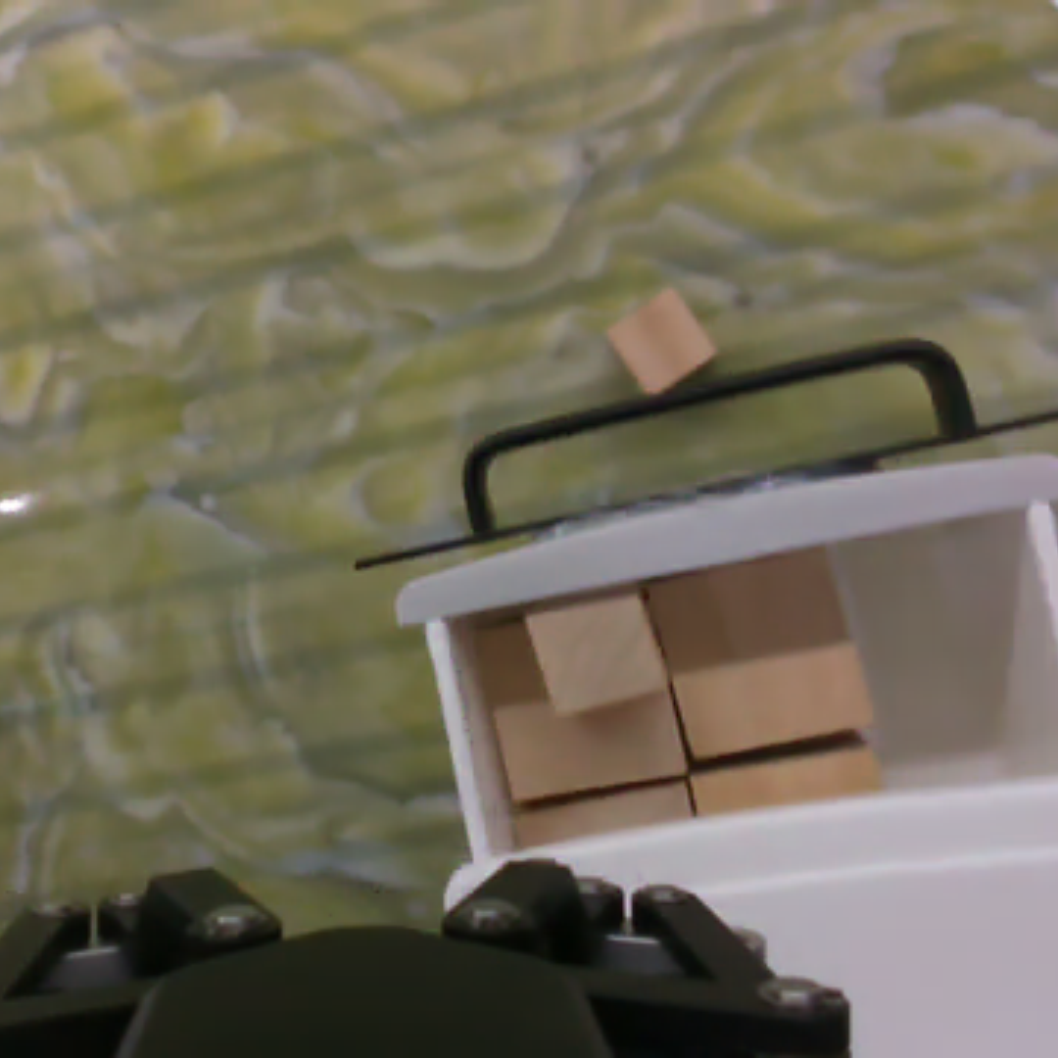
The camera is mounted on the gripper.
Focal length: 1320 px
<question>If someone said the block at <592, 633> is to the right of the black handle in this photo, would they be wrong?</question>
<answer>yes</answer>
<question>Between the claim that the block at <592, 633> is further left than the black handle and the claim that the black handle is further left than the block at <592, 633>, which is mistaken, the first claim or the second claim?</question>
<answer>the second claim</answer>
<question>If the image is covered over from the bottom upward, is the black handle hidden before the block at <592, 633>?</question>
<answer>no</answer>
